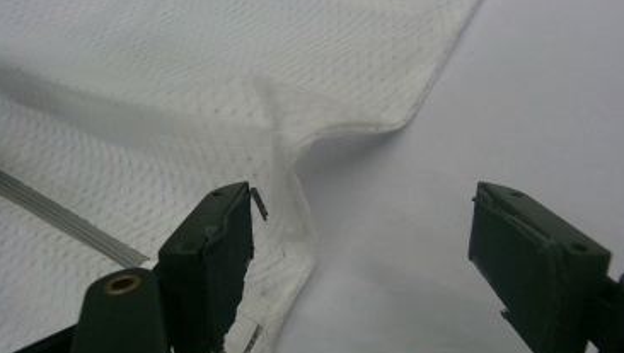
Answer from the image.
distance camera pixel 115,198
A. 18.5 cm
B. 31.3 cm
A. 18.5 cm
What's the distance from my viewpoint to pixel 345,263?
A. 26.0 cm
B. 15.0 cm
B. 15.0 cm
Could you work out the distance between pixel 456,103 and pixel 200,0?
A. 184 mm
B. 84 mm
A. 184 mm
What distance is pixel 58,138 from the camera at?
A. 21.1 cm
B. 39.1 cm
A. 21.1 cm
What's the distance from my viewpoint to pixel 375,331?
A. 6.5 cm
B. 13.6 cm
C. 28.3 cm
B. 13.6 cm
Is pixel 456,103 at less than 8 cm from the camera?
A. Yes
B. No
B. No
